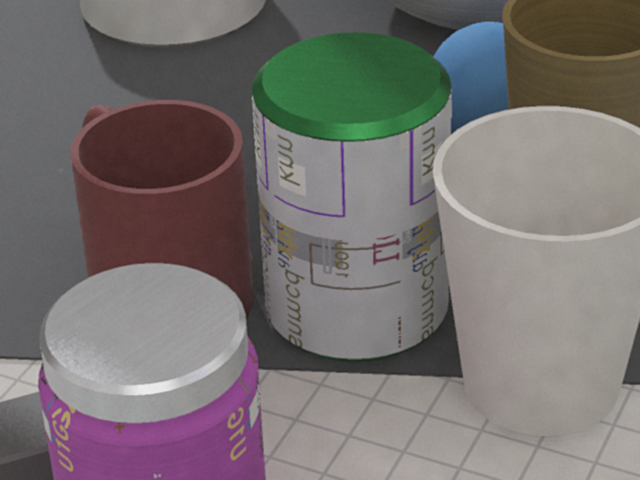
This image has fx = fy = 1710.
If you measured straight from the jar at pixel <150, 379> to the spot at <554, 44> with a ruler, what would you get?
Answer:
In the real scene, the jar at pixel <150, 379> and the spot at <554, 44> are separated by 26.5cm, point to point.
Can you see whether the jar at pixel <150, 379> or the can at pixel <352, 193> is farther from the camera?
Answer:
Ranking the jar at pixel <150, 379> and the can at pixel <352, 193> by depth, the farther comes out as the can.
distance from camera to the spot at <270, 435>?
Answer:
The z-distance from the camera to the spot at <270, 435> is 64.2cm.
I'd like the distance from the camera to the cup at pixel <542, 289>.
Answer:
The depth of the cup at pixel <542, 289> is 58.2cm.
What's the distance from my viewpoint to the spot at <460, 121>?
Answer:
The spot at <460, 121> lies at roughly 76.6cm from the camera.
